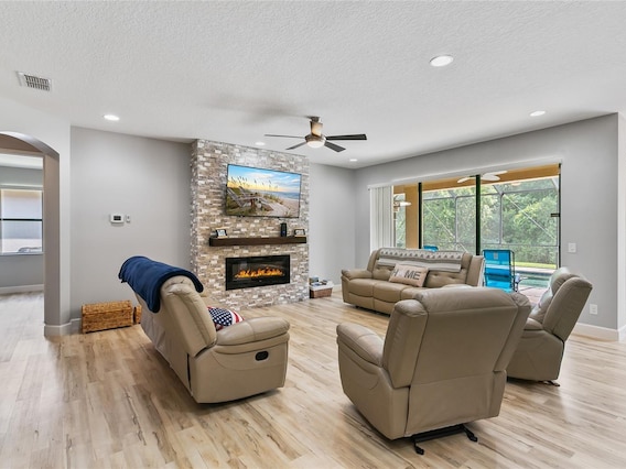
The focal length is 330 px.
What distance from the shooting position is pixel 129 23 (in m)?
2.29

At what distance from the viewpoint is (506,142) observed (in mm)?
5144

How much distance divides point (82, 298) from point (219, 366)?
3.43 m

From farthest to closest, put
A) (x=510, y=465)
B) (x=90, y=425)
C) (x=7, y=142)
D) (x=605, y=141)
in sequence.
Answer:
(x=7, y=142) > (x=605, y=141) > (x=90, y=425) > (x=510, y=465)

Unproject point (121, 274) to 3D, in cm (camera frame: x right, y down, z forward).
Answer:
(-201, 42, 349)

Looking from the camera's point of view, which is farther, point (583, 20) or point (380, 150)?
point (380, 150)

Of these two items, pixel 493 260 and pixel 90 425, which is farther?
pixel 493 260

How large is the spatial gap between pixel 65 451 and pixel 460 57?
13.0 feet

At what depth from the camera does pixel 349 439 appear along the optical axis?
2.14 meters

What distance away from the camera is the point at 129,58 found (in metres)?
2.77

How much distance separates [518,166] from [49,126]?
21.2ft

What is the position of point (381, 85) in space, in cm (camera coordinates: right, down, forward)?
(68, -148, 327)

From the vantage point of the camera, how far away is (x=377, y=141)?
541cm

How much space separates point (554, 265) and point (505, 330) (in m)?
4.68

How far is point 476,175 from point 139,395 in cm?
561

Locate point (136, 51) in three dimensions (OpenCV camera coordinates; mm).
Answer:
(-1414, -1467, 2650)

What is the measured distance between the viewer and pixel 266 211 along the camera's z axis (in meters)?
6.05

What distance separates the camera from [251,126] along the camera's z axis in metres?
4.60

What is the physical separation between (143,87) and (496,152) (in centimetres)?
503

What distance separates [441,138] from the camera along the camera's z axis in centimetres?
524

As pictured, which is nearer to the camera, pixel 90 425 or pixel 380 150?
pixel 90 425

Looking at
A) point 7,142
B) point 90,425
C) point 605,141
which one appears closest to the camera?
point 90,425

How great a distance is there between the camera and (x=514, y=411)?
248 cm
